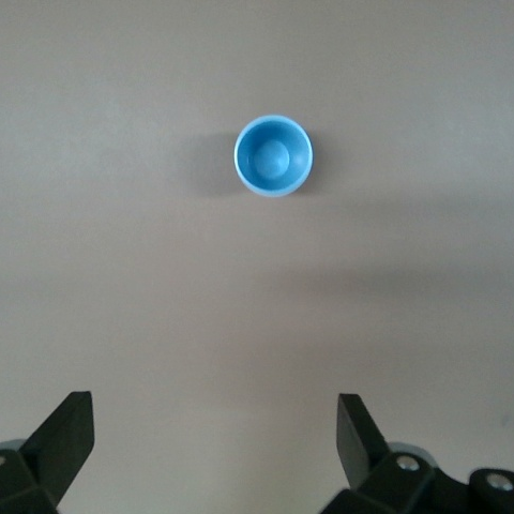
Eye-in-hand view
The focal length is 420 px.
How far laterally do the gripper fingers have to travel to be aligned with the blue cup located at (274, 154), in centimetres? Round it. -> right by 5
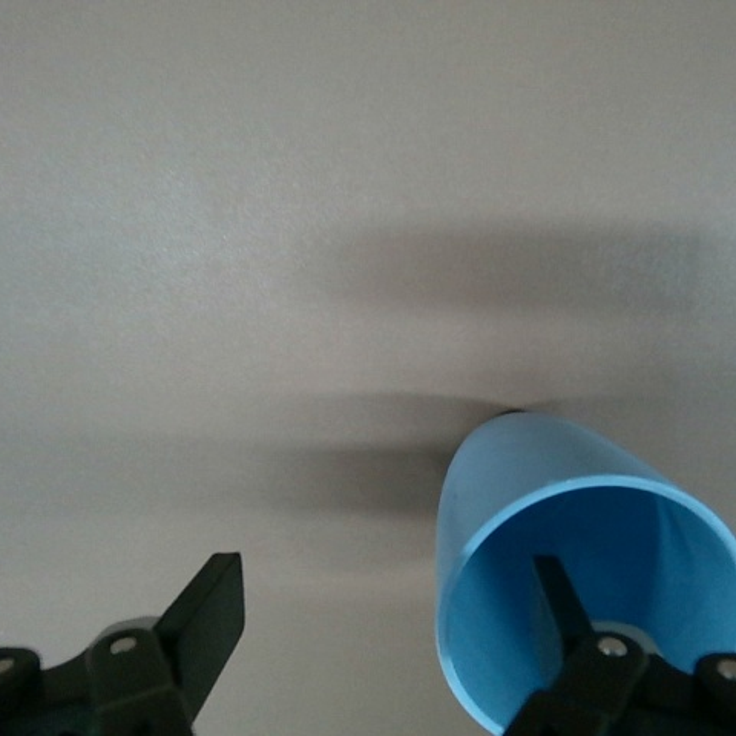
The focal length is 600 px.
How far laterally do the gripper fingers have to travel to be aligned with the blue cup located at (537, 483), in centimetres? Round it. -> right by 4
